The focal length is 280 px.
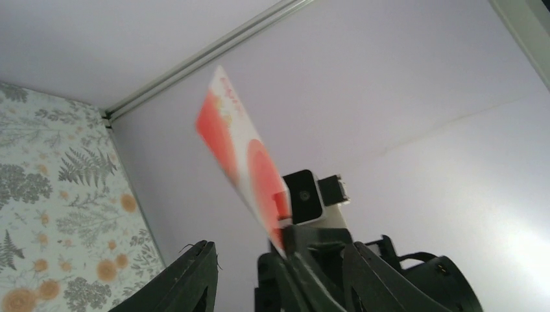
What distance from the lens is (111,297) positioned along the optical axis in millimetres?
509

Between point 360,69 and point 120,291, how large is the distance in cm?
69.1

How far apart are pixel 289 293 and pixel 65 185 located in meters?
0.575

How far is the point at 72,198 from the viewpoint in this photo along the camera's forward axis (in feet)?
1.751

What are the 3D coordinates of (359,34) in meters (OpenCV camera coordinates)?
(0.198, -0.287, 0.663)

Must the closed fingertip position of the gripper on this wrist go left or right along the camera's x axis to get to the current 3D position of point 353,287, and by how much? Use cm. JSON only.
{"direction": "right", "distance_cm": 2.1}

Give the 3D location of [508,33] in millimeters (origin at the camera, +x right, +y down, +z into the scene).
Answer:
(501, -261, 598)

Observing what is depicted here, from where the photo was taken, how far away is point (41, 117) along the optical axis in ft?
1.808

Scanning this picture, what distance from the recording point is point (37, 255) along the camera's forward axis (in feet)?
1.419

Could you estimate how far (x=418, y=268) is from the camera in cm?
23.5

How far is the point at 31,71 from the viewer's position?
529 millimetres

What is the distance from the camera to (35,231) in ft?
1.465

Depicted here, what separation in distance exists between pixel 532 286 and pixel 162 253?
0.830 m

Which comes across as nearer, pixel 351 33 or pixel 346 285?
pixel 346 285

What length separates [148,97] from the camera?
30.13 inches

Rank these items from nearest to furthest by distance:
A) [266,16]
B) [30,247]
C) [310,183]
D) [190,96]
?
[310,183] < [30,247] < [266,16] < [190,96]

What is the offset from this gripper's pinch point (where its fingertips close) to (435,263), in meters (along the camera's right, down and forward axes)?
(0.131, 0.056, 0.136)

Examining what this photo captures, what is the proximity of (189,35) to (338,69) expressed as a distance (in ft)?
1.173

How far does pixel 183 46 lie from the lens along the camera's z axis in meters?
0.670

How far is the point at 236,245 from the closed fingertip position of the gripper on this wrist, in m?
0.659

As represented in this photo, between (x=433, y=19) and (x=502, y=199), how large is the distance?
423 mm

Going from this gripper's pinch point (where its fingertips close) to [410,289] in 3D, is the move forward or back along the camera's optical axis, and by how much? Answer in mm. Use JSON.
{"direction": "back", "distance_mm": 34}

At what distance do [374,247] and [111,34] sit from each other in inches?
23.39

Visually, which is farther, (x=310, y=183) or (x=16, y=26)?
(x=16, y=26)

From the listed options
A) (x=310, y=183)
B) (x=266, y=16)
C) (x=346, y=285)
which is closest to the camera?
(x=346, y=285)

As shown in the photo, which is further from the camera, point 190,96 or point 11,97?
point 190,96

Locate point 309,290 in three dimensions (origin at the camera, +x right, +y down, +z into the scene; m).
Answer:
(0.015, 0.062, 0.127)
